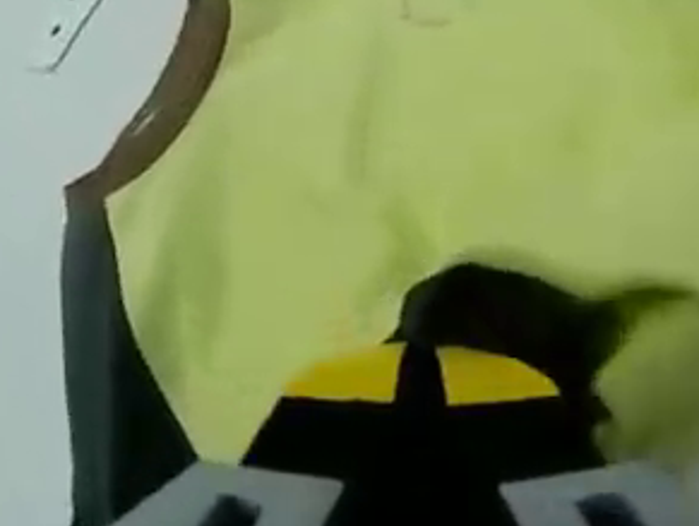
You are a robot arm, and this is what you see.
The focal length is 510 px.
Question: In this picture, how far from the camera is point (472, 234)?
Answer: 0.146 m

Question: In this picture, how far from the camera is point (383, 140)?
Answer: 0.167 m

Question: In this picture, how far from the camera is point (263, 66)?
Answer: 0.191 m

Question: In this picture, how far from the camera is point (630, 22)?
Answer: 0.142 m

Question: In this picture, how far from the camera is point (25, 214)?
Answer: 0.241 m

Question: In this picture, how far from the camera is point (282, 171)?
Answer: 0.175 m

